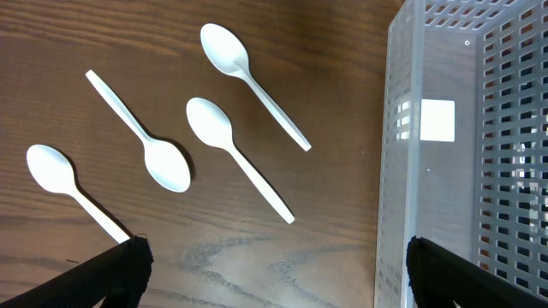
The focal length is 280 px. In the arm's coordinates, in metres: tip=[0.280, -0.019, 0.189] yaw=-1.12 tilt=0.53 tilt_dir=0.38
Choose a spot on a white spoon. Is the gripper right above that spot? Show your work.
White spoon: at (50, 167)
Where the gripper would land: (266, 200)
Error right in the picture ≈ -0.228 m
Error up in the picture ≈ 0.032 m
Picture right, in the arm's axes = (cos(yaw), sin(yaw)) = (cos(-1.12), sin(-1.12)) = (0.436, -0.900)
Picture up, in the arm's axes = (-sin(yaw), cos(yaw)) = (0.900, 0.436)
Move = error right × picture right + error up × picture up = -0.228 × (0.436, -0.900) + 0.032 × (0.900, 0.436) = (-0.071, 0.219) m
New position = tip + move = (0.280, -0.019) + (-0.071, 0.219) = (0.209, 0.200) m
Length of the move = √((-0.071)² + 0.219²) = 0.230 m
Lined up (within 0.02 m)? 0.230 ≥ 0.02, so no
